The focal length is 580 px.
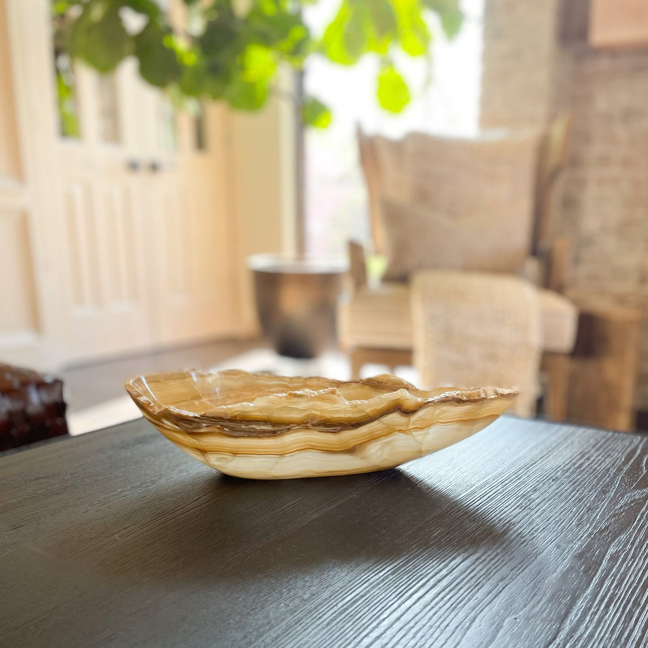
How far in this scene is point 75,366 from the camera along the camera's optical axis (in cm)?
282

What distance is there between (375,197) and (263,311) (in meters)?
0.69

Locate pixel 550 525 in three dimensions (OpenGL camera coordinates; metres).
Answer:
(0.21, -0.18, -0.53)

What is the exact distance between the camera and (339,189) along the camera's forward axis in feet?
11.2

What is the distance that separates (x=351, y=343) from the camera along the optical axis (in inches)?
74.4

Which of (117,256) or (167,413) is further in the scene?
(117,256)

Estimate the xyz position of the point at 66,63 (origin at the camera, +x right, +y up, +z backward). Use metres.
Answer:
(-1.19, 1.20, -2.68)

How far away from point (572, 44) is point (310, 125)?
1130 mm

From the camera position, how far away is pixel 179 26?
10.2ft

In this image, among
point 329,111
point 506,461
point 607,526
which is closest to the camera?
point 607,526

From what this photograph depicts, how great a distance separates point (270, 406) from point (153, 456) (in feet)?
0.65

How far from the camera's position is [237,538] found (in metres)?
0.50

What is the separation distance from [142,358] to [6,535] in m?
2.56

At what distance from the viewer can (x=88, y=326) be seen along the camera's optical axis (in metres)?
2.90

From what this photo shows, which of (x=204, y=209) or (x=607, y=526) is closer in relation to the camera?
(x=607, y=526)

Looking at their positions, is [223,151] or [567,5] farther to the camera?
[223,151]

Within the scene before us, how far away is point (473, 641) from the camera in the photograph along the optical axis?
0.38m

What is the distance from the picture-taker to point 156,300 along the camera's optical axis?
3.20 meters

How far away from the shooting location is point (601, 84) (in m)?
2.42

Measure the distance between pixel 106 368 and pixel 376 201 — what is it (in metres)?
1.56

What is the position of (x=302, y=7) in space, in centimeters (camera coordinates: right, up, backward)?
(-12, 169, -311)

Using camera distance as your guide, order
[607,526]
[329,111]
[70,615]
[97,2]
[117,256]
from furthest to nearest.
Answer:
1. [117,256]
2. [329,111]
3. [97,2]
4. [607,526]
5. [70,615]

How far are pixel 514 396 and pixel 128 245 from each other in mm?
2749
